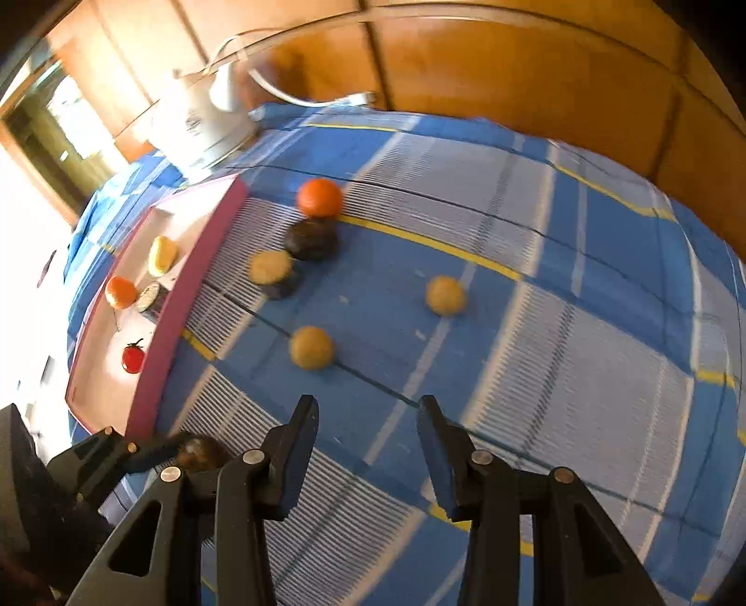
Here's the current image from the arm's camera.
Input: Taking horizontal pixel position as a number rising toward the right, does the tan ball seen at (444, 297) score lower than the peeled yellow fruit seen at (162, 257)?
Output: no
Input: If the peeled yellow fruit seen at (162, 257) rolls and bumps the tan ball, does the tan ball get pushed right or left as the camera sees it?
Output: right
